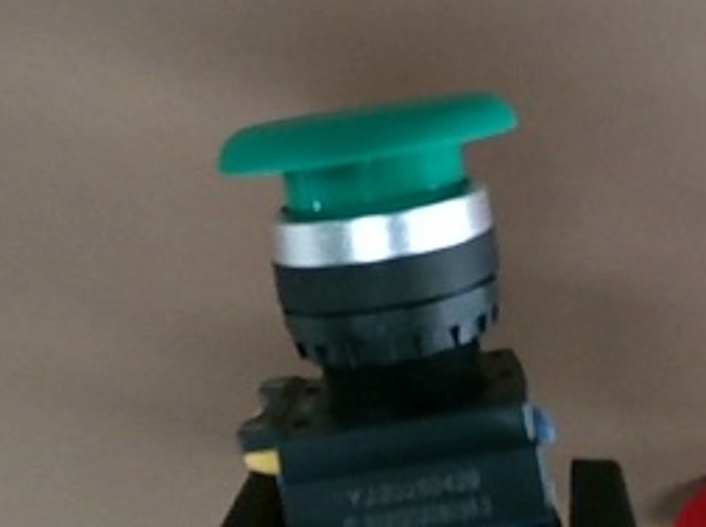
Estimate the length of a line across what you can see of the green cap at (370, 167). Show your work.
Actual span: about 1.3 cm
Opposite edges: (363, 110), (377, 212)
Span in the image = sqrt((377 - 363)^2 + (212 - 110)^2) = 103 px
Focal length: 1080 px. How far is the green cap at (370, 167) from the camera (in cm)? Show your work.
Depth = focal length * actual span / span in the image = 1080 * 1.3 / 103 = 13.6 cm
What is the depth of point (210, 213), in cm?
24.0
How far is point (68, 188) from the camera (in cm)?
23.9
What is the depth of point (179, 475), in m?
0.255
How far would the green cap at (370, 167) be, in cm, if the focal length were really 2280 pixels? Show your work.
Depth = focal length * actual span / span in the image = 2280 * 1.3 / 103 = 28.8 cm
